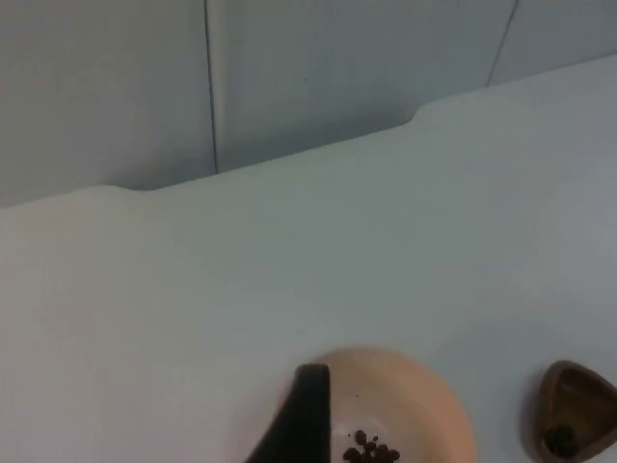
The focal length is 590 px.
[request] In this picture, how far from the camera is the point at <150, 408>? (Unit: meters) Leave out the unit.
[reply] 0.48
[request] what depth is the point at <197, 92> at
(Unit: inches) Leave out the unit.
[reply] 24
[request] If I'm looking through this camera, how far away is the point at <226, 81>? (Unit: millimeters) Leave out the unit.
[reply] 624
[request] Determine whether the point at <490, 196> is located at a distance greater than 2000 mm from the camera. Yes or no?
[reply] No.
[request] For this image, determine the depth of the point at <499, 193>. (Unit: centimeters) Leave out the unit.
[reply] 69
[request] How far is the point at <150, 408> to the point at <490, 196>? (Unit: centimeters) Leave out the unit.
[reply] 44
